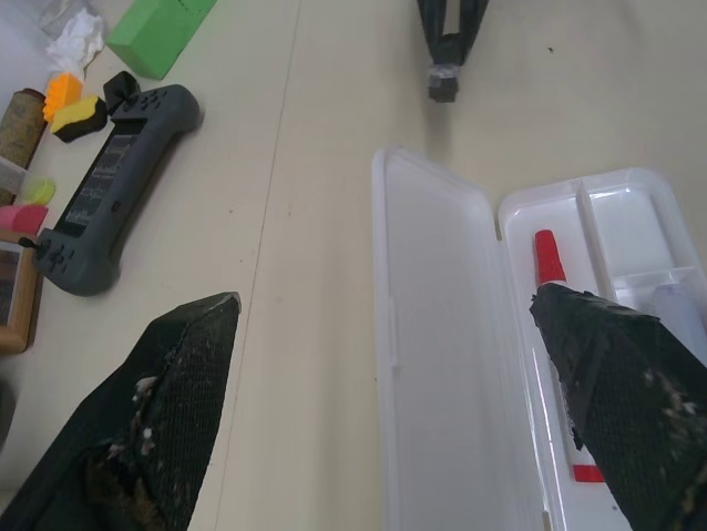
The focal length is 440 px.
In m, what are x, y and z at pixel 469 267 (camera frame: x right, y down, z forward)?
(0.061, 0.001, 0.233)

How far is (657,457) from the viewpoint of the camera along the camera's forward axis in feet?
0.206

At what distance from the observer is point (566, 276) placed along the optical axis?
24.1cm

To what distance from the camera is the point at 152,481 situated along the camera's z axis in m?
0.059

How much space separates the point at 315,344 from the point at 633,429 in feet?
0.776

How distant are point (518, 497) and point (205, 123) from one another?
41.3 cm

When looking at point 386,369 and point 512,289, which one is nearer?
point 386,369

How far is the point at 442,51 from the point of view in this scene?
21.3 centimetres

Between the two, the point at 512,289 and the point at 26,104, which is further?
the point at 26,104

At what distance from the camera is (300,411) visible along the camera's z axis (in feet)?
0.911

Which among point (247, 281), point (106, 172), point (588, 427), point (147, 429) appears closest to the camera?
point (147, 429)

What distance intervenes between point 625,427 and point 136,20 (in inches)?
23.44

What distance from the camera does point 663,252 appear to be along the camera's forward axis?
22.8 cm

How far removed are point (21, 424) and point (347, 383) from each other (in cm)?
31.6

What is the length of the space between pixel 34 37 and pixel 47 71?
0.044 m

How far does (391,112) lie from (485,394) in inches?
9.00

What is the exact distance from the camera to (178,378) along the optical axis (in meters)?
0.067

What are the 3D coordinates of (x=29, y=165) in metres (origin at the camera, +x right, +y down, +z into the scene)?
(-0.434, -0.134, 0.580)

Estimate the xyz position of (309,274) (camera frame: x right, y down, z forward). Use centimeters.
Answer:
(-3.1, 0.7, 31.6)

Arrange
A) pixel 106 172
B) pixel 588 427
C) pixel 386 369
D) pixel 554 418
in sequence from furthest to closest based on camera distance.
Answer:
pixel 106 172 → pixel 554 418 → pixel 386 369 → pixel 588 427

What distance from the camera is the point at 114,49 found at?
50.3 cm

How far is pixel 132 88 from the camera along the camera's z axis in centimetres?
51.7

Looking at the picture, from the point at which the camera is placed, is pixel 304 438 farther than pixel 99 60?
No
